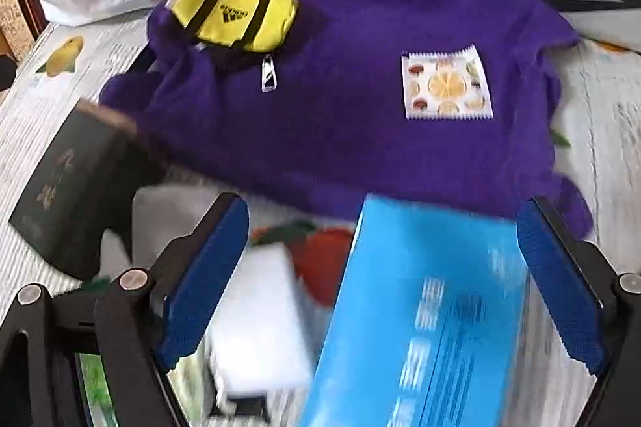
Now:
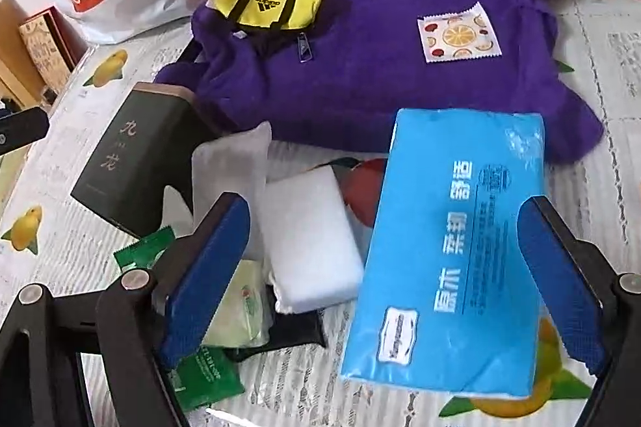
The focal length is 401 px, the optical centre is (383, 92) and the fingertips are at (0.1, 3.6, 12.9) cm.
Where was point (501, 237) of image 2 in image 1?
[466, 373]
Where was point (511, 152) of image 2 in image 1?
[491, 275]
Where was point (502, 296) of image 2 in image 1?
out of view
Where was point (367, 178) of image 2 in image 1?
[325, 250]
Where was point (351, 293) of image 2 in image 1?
[297, 386]
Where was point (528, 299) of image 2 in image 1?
out of view
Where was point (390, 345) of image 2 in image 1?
out of view
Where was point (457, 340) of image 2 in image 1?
out of view
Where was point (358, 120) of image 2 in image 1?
[319, 187]
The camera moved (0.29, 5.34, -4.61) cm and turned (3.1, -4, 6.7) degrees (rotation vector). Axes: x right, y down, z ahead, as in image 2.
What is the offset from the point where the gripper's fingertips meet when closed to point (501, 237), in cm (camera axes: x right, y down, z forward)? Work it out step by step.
Match in image 1: (466, 373)
Lens distortion: too large to triangulate
Depth ≈ 17.4 cm
Right of the camera ≈ 5.5 cm
Down from the camera ≈ 6.8 cm
Offset = (right, down, depth) − fingertips = (5.5, 6.8, 17.4) − (0.1, 3.6, 12.9) = (5.4, 3.2, 4.5) cm
Would closing now pinch that exact spot? no
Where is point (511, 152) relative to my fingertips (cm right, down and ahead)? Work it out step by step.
Match in image 1: (491, 275)
Lens distortion: too large to triangulate
Depth ≈ 20.3 cm
Right of the camera ≈ 6.8 cm
Down from the camera ≈ 3.2 cm
Offset = (right, down, depth) − fingertips = (6.8, 3.2, 20.3) − (0.1, 3.6, 12.9) = (6.7, -0.4, 7.4) cm
Would closing now pinch that exact spot? no
